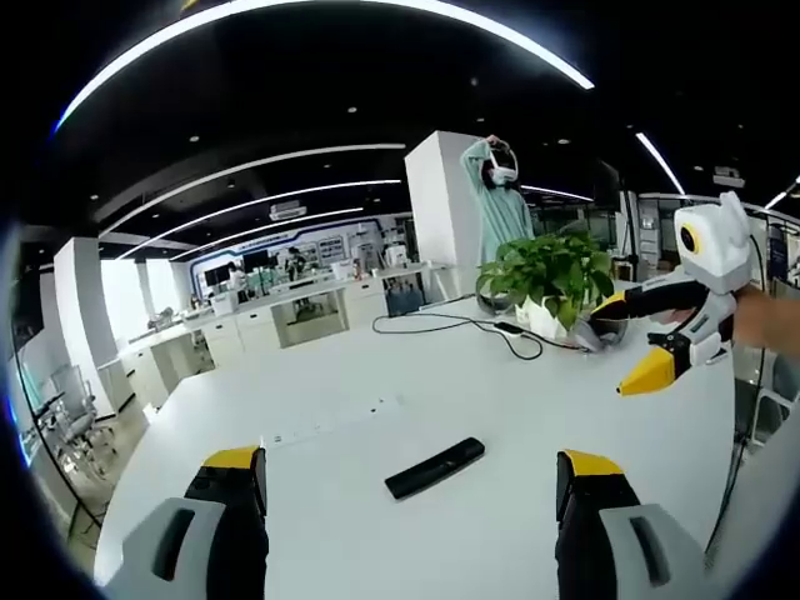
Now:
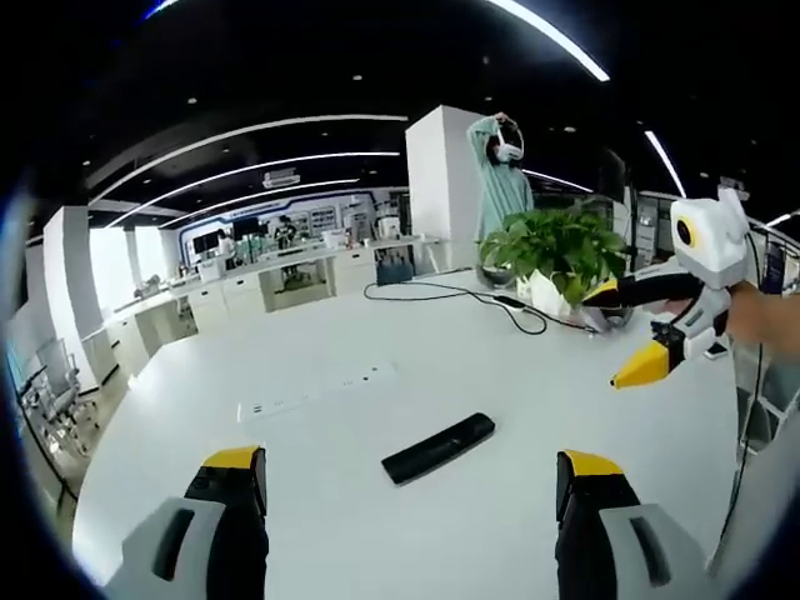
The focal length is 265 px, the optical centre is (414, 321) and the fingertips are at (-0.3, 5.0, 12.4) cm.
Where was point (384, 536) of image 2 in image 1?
[384, 544]
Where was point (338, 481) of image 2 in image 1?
[346, 499]
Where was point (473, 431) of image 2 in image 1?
[464, 454]
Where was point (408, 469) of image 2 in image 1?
[408, 486]
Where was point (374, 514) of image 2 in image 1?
[377, 525]
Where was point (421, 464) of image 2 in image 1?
[421, 482]
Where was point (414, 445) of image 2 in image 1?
[414, 466]
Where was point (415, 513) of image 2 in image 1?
[414, 525]
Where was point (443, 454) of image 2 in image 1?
[439, 473]
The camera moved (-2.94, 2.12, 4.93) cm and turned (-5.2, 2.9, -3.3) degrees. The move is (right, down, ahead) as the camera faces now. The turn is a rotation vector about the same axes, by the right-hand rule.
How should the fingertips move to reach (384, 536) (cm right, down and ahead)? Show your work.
Match in image 1: (384, 544)
Lens distortion: too large to triangulate
Depth by eye ~ 19.2 cm
Right of the camera ~ -2.9 cm
Down from the camera ~ 20.8 cm
From the fingertips = (right, down, depth) - fingertips = (-2.9, 20.8, 19.2) - (-0.3, 5.0, 12.4) = (-2.6, 15.8, 6.8) cm
Between the fingers? no
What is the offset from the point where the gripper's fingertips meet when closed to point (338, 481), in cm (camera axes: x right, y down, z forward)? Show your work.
Match in image 1: (346, 499)
Lens distortion: too large to triangulate
Depth by eye ~ 25.7 cm
Right of the camera ~ -8.8 cm
Down from the camera ~ 18.6 cm
From the fingertips = (right, down, depth) - fingertips = (-8.8, 18.6, 25.7) - (-0.3, 5.0, 12.4) = (-8.5, 13.6, 13.3) cm
Between the fingers? no
